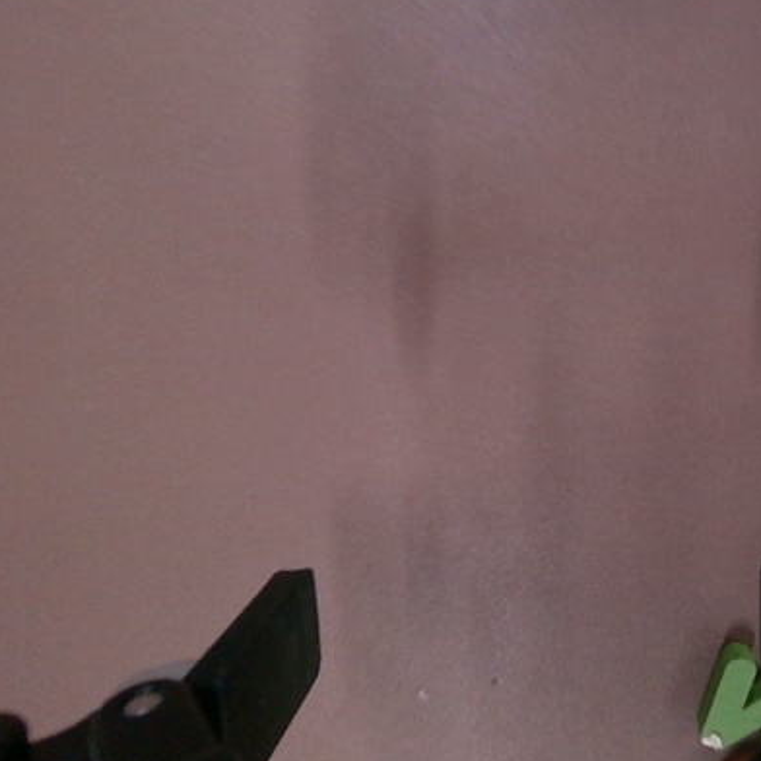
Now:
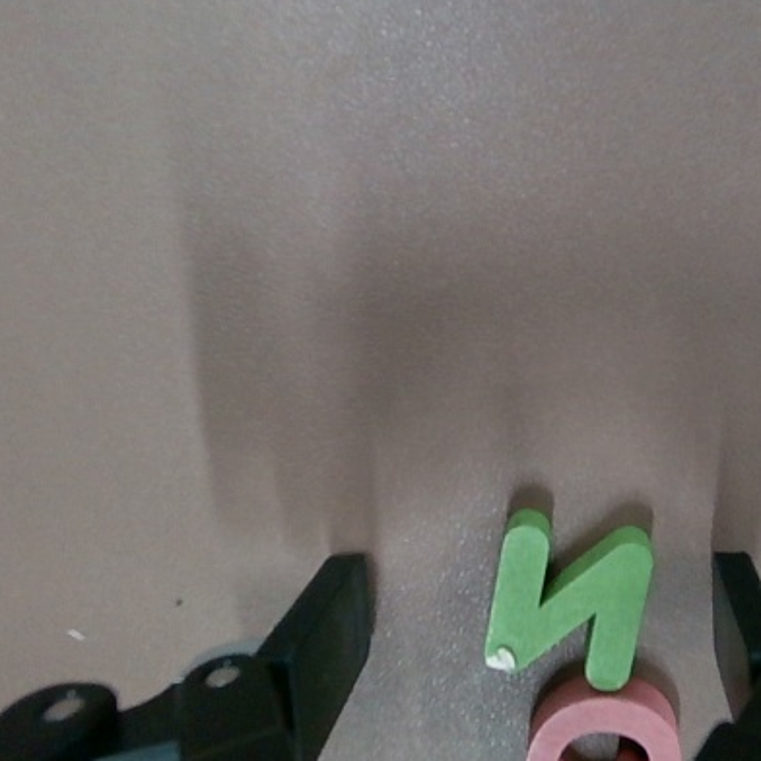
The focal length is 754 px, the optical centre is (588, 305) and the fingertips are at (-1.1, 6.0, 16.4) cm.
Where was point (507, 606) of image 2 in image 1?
[720, 710]
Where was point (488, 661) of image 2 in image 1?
[702, 741]
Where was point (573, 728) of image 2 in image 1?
out of view
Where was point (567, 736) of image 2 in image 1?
out of view
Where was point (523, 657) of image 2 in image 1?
[727, 738]
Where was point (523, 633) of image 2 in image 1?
[729, 725]
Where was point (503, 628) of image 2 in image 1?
[716, 722]
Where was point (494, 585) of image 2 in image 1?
[711, 697]
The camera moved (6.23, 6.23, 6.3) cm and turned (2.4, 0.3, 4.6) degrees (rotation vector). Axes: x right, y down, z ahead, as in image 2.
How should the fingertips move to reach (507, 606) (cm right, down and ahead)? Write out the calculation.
Same point in image 1: (720, 710)
Lens distortion: small
With the camera's turn undone = (720, 710) rotated by (-2.4, -0.3, -4.6) degrees = (753, 739)
Disparity in x = 753 - 507 = 246 px
Pixels from centre = 753 - 588 = 165 px
Depth = (focal length * move right - pixels from centre * move ahead) / disparity = (754 * 6.23 - 165 * 6.3) / 246 = (4697.42 - 1039.5) / 246 = 3657.92 / 246 = 14.9 cm
Right of the camera = (x - centre x) * depth / focal length = (507 - 588) * 14.9 / 754 = -1.6 cm
Down from the camera = (y - centre y) * depth / focal length = (606 - 305) * 14.9 / 754 = 5.9 cm
Offset = (right, down, depth) - fingertips = (-1.6, 5.9, 14.9) - (-1.1, 6.0, 16.4) = (-0.5, -0.1, -1.5) cm
Is that point where the fingertips would close? yes
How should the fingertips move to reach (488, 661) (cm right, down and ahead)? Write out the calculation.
Same point in image 1: (702, 741)
Lens distortion: small
With the camera's turn undone = (702, 741) rotated by (-2.4, -0.3, -4.6) degrees = (738, 773)
Disparity in x = 738 - 488 = 250 px
Pixels from centre = 738 - 588 = 150 px
Depth = (focal length * move right - pixels from centre * move ahead) / disparity = (754 * 6.23 - 150 * 6.3) / 250 = (4697.42 - 945) / 250 = 3752.42 / 250 = 15.0 cm
Right of the camera = (x - centre x) * depth / focal length = (488 - 588) * 15.0 / 754 = -2.0 cm
Down from the camera = (y - centre y) * depth / focal length = (661 - 305) * 15.0 / 754 = 7.1 cm
Offset = (right, down, depth) - fingertips = (-2.0, 7.1, 15.0) - (-1.1, 6.0, 16.4) = (-0.9, 1.1, -1.4) cm
Is that point where the fingertips would close? yes
